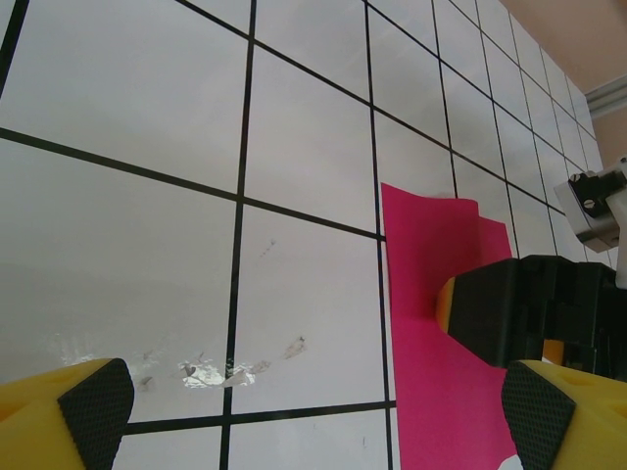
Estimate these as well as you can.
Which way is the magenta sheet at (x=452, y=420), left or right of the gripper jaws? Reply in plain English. With the gripper as reference, the magenta sheet at (x=452, y=420) sits to the right.
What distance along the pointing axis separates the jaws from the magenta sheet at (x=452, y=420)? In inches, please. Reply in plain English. Along where the gripper points, the separation between its tips and the magenta sheet at (x=452, y=420) is 4.1 in.
